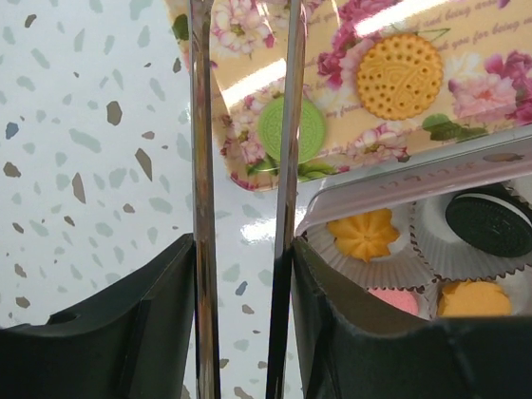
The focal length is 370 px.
1. Tell me how wide the orange cookie at (400, 76) is.
The orange cookie at (400, 76): about 4.6 centimeters.
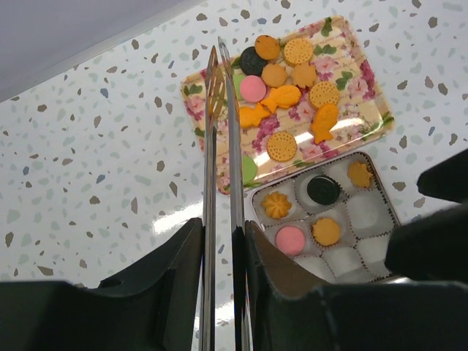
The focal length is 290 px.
2. Tell me how wide the pink cookie at (252, 85) is.
The pink cookie at (252, 85): about 4.1 centimeters.
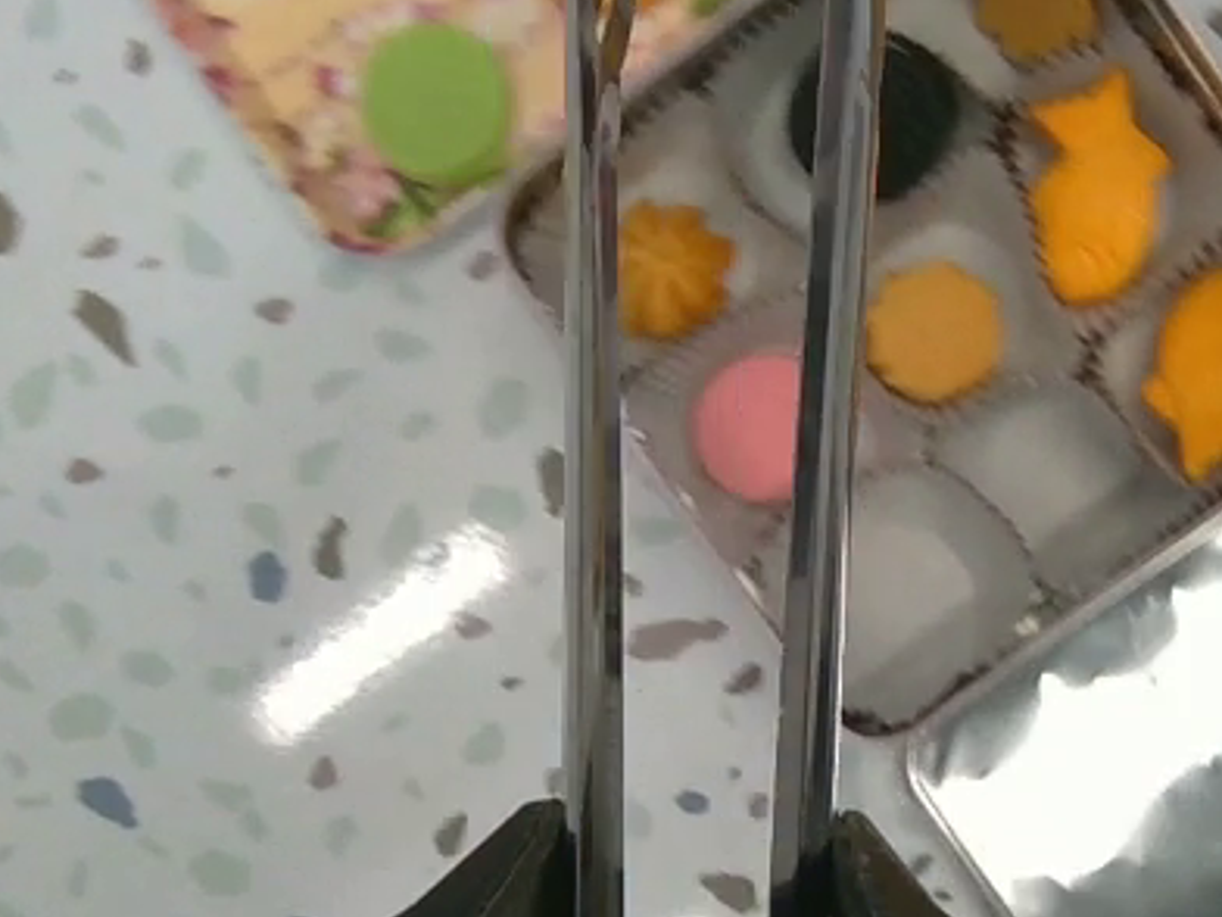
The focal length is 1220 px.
3. Tell me how wide the green cookie at (434, 85) is.
The green cookie at (434, 85): about 4.5 centimeters.
